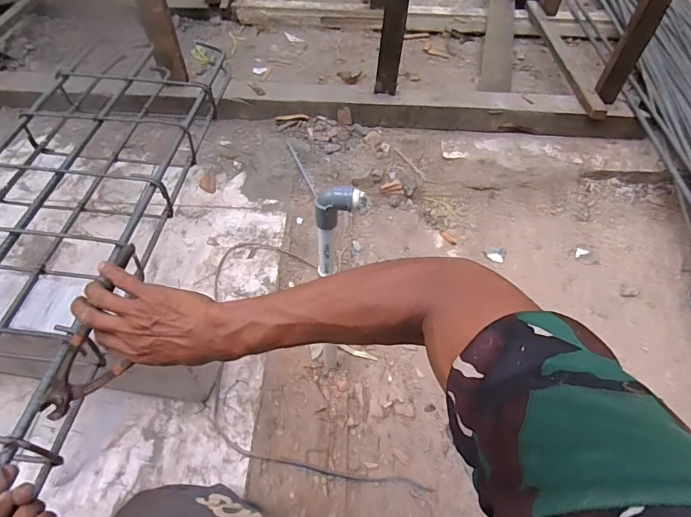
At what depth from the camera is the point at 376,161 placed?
1.227 meters

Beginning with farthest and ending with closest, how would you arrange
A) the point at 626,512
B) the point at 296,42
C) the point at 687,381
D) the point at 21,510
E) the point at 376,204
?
the point at 296,42
the point at 376,204
the point at 687,381
the point at 21,510
the point at 626,512

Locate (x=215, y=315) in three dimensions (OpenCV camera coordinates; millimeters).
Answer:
(-123, 54, 412)

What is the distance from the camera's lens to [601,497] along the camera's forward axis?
148 mm

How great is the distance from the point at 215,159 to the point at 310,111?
0.317 meters

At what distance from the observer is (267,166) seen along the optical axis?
3.790ft

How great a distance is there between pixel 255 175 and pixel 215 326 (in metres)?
0.800

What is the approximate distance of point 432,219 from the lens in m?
1.195

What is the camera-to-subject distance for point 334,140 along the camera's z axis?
1.252 metres

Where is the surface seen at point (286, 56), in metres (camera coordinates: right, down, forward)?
(-0.212, -0.729, 1.574)

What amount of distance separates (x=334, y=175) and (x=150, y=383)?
697 mm

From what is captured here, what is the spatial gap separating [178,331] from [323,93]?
102.1 centimetres

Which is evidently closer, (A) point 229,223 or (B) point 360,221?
(A) point 229,223

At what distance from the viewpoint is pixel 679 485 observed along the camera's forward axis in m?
0.142

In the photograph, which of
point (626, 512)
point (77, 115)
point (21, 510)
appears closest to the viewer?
point (626, 512)

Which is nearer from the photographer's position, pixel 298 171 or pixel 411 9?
pixel 298 171

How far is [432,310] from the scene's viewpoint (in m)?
0.329

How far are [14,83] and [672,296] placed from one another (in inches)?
73.33

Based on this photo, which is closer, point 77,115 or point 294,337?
point 294,337

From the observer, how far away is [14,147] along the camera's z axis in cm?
118.6

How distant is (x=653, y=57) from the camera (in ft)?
4.573

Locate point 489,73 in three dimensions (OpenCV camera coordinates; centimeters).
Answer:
(49.0, -62.8, 148.9)

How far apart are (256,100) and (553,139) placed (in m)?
0.868
